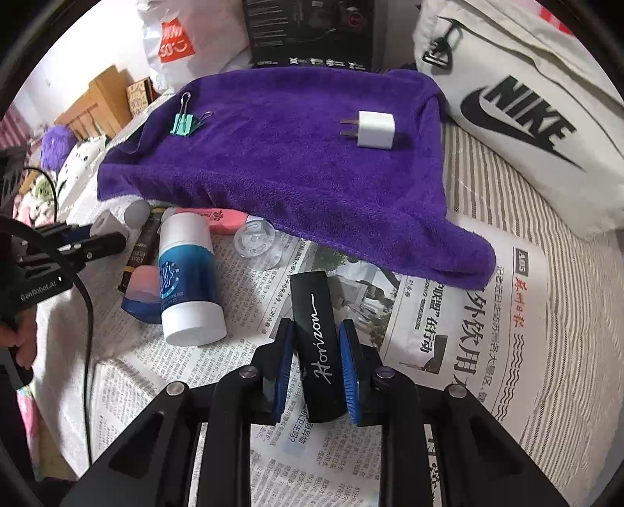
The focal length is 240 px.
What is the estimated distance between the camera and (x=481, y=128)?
0.17m

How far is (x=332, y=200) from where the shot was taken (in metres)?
0.12

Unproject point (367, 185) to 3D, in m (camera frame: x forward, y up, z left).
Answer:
(0.164, 0.058, -0.036)

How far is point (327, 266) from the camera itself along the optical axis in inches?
5.68

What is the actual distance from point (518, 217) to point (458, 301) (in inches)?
4.53

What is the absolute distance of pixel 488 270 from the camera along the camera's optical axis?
0.12 metres

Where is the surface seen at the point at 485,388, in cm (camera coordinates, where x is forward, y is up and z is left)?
(10.0, -7.1, -9.8)

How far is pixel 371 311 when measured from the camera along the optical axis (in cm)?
13.0

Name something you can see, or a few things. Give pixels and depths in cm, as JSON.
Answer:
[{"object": "black Horizon case", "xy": [317, 343], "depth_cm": 11.1}, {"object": "newspaper", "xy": [460, 351], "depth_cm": 11.3}]

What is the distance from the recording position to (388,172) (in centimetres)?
16.9

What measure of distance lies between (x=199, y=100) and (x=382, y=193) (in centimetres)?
30.0

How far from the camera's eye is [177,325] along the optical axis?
0.10 meters

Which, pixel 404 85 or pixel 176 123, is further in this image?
pixel 176 123

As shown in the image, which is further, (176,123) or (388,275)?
(176,123)

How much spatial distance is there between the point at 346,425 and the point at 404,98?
286 millimetres

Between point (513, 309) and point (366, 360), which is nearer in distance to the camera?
point (366, 360)

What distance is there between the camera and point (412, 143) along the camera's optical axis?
7.23 inches

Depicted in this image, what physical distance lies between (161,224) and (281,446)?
176 millimetres
